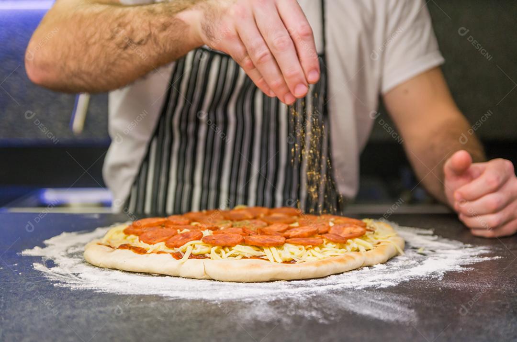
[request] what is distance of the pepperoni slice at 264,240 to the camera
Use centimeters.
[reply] ~88.0 cm.
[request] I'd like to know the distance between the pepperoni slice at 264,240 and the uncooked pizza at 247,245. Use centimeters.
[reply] ~2.2 cm.
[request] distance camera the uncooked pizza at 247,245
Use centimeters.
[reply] ~88.8 cm.
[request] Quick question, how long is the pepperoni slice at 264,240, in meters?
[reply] ~0.044 m.
